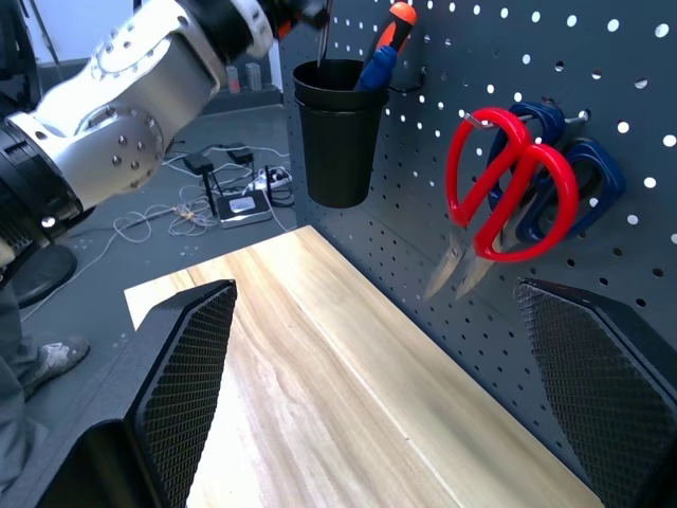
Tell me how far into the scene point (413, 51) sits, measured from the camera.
Approximately 354 millimeters
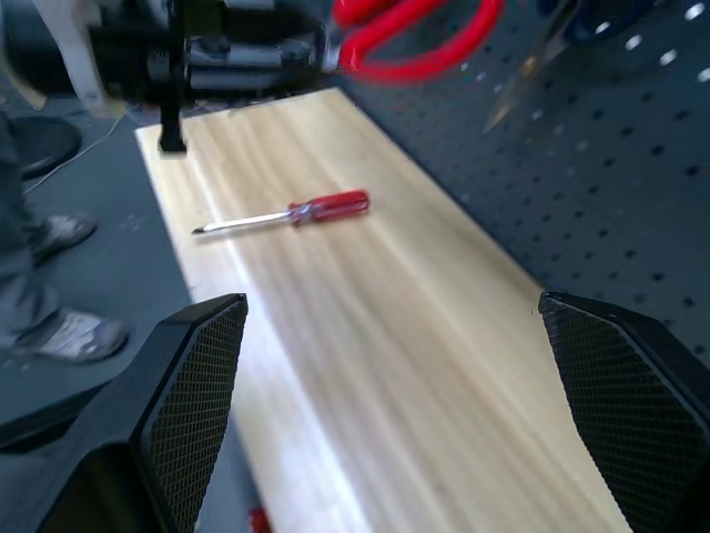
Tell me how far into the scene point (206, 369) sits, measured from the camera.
Approximately 78 millimeters
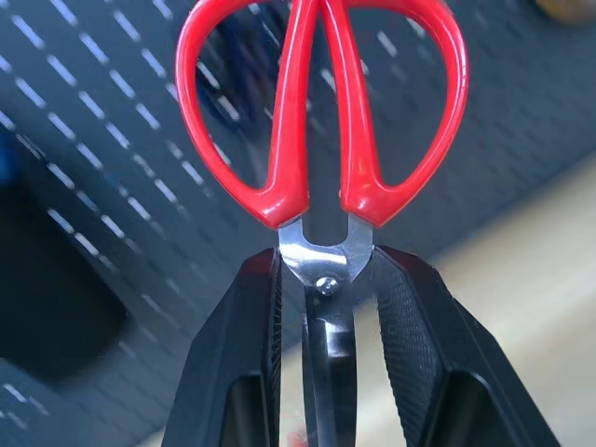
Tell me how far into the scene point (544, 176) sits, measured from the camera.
Approximately 339 millimeters
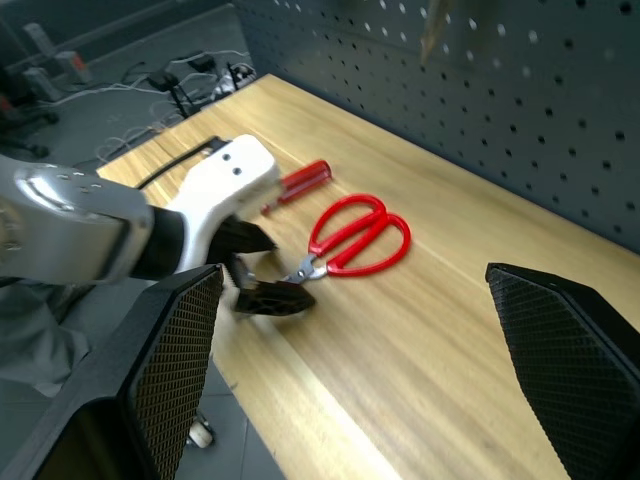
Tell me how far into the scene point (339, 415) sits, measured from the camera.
Approximately 263 millimeters
